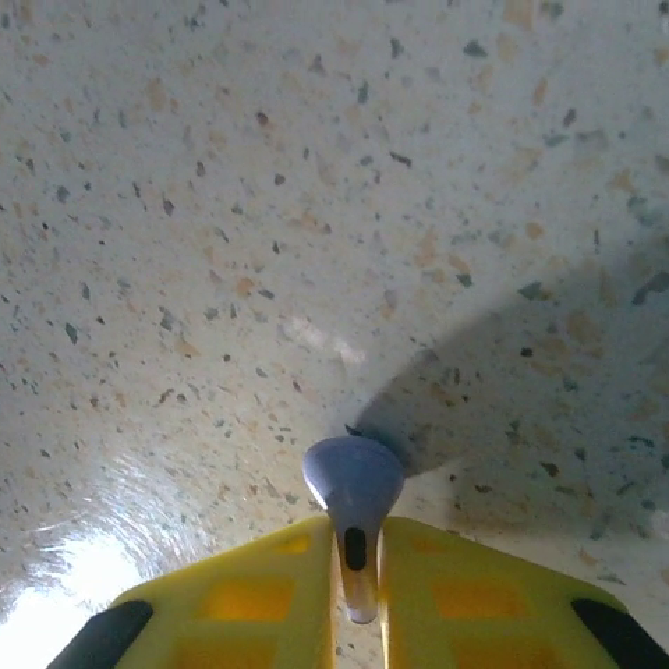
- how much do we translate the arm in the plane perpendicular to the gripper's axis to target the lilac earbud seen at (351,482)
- Lining up the fingers on the lilac earbud seen at (351,482) means moving them 1 millimeter to the left and 15 millimeters up.
